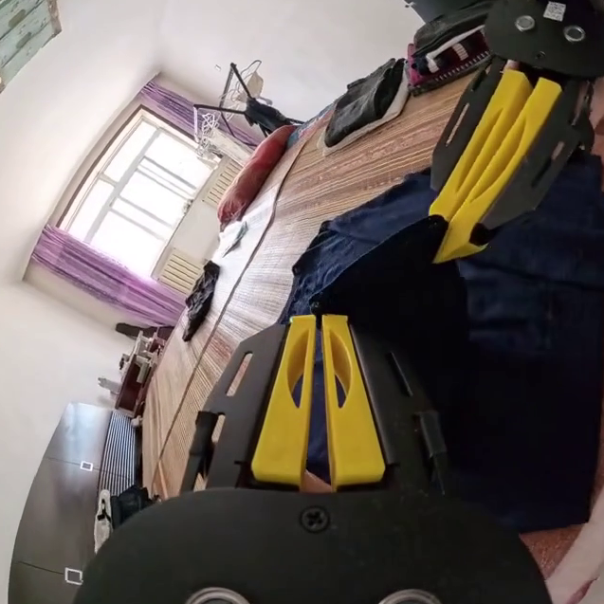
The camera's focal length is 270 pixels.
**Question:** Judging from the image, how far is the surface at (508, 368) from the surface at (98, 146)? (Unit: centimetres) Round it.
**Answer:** Looks like 643 cm.

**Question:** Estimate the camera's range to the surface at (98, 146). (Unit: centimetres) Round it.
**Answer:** I'd estimate 389 cm.

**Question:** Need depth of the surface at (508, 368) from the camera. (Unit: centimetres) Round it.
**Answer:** The surface at (508, 368) sits about 27 cm away.

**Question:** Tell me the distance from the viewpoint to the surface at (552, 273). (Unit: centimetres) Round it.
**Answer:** I'd estimate 27 cm.

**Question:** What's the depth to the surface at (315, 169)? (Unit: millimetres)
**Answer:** Depth: 1086 mm.

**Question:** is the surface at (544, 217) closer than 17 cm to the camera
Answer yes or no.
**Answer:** no

